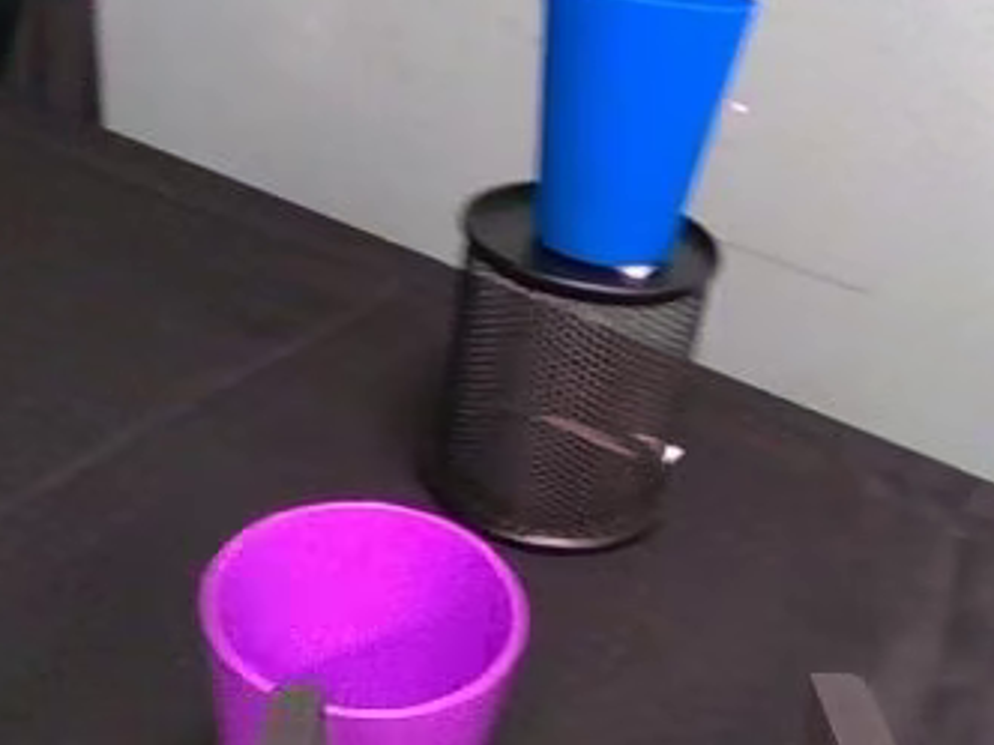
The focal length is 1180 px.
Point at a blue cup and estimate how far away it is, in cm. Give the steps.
Pixel: (645, 40)
Edge pixels: (543, 111), (711, 118)
Apparent size = √((711 - 543)² + (118 - 111)²) = 168 px
Physical size ≈ 4.9 cm
Distance from the camera = focal length × physical size / apparent size = 1180 × 4.9 / 168 = 34.4 cm
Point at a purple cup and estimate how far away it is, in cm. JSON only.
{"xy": [378, 605], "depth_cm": 26.9}
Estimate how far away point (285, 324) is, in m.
0.500
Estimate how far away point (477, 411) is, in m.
0.380
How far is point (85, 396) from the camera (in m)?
0.429
